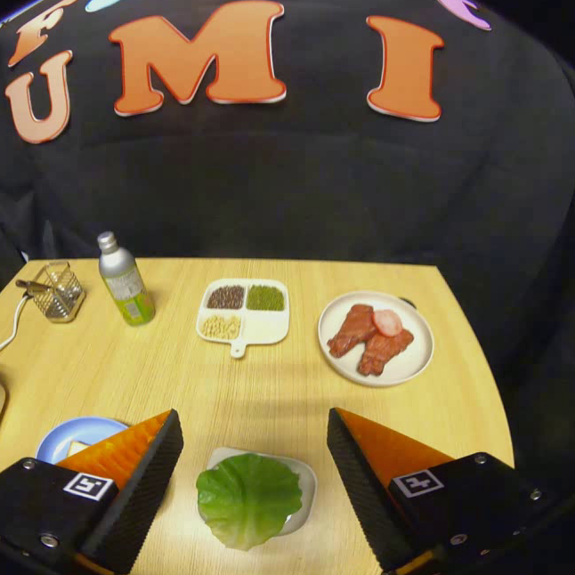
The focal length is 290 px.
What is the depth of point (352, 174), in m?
0.54
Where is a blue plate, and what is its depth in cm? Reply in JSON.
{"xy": [76, 435], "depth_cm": 31.4}
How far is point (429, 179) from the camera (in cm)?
51.0
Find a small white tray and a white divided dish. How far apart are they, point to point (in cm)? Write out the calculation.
Small white tray: pixel (306, 486), depth ≈ 27.9 cm
White divided dish: pixel (273, 327), depth ≈ 48.6 cm
Gap in the image plane ≈ 20.5 cm
Depth gap = 48.6 − 27.9 = 20.7 cm
Total distance = √(gap in the image plane² + depth gap²) = √(20.5² + 20.7²) = 29.1 cm
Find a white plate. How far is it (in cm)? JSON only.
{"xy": [418, 356], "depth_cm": 40.9}
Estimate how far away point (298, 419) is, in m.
0.36
